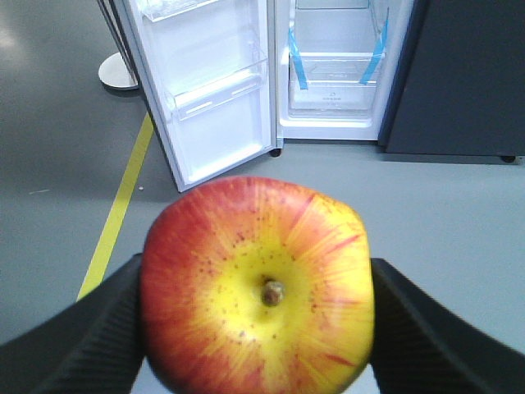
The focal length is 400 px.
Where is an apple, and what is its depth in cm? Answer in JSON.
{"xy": [257, 291], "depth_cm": 10.3}
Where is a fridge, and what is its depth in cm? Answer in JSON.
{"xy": [241, 77], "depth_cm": 110.2}
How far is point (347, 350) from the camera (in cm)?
7.9
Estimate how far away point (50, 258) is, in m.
1.273
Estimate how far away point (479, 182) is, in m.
1.366
